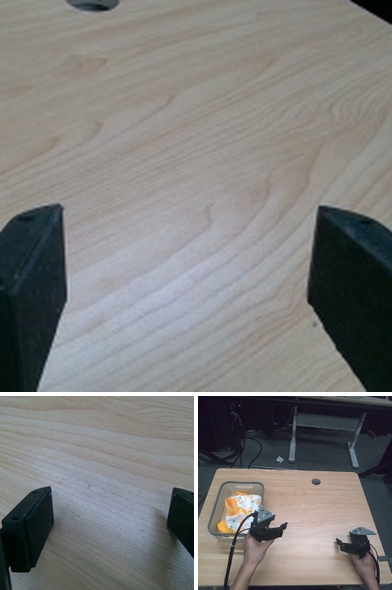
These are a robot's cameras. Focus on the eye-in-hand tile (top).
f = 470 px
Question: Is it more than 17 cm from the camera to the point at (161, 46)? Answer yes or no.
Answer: yes

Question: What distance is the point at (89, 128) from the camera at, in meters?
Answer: about 0.309 m

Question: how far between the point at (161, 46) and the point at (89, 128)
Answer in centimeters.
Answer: about 12.2 cm

